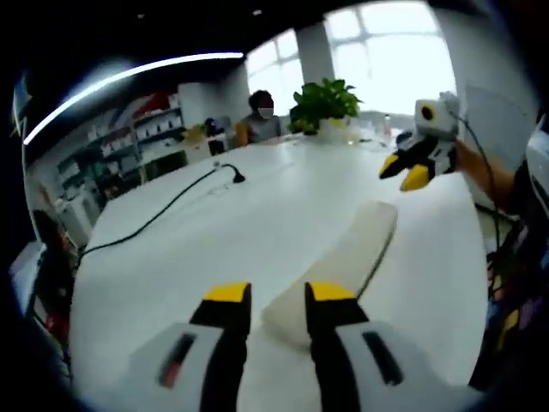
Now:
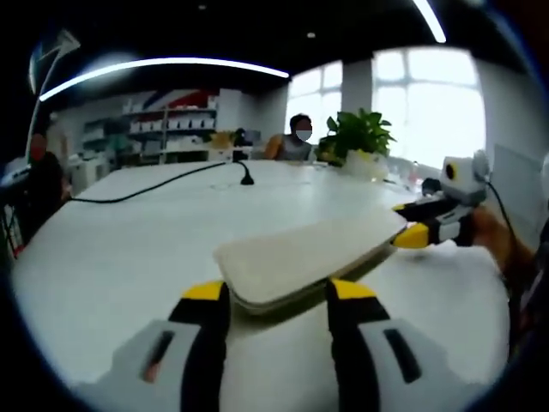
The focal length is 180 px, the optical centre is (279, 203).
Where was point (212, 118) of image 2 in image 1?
[177, 116]
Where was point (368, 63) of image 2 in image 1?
[321, 26]
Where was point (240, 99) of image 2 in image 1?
[200, 90]
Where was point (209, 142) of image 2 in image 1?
[183, 140]
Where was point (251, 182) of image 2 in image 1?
[243, 179]
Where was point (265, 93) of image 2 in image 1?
[223, 77]
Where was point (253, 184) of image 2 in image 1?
[245, 180]
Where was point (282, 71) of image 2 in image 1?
[235, 52]
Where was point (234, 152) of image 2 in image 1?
[209, 143]
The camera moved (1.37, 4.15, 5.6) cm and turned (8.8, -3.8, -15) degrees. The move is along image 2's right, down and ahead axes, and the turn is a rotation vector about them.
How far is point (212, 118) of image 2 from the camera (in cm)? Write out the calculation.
Match in image 1: (177, 116)
Lens distortion: too large to triangulate
Estimated depth ≈ 428.5 cm
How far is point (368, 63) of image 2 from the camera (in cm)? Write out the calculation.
Match in image 1: (321, 26)
Lens distortion: too large to triangulate
Estimated depth ≈ 197.8 cm
